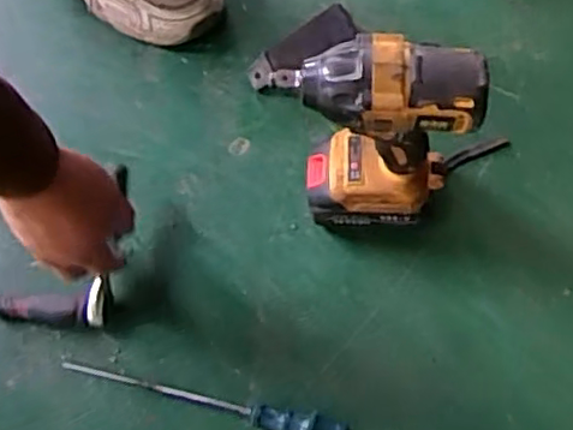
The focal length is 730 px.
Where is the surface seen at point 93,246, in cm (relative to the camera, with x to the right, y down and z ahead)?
(-14.7, 2.5, 57.4)

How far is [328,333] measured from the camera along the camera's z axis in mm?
671

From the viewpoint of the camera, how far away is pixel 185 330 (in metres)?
0.681

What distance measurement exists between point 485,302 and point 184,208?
303mm

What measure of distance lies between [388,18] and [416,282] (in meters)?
0.286

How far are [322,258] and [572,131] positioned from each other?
291 millimetres

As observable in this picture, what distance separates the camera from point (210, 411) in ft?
2.173

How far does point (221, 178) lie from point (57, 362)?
227 mm

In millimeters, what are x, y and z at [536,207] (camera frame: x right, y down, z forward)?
(247, -8, 703)

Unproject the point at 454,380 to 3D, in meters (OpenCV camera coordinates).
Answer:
(0.153, 0.151, 0.653)

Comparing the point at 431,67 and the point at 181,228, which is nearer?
the point at 431,67

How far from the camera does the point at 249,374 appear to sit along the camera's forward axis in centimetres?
66.8

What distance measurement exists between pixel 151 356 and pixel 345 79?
1.084ft

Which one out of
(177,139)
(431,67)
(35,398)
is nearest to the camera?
(431,67)

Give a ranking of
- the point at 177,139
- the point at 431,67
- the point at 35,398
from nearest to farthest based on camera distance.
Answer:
the point at 431,67
the point at 35,398
the point at 177,139

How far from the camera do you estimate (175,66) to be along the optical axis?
0.766m

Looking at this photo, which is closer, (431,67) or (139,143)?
(431,67)

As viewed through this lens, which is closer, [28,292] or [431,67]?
[431,67]

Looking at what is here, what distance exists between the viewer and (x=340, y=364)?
0.661m

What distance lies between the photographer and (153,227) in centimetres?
70.9

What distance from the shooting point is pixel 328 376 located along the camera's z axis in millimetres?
657

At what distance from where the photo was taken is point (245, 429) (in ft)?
2.149

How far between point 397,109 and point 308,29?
0.304m
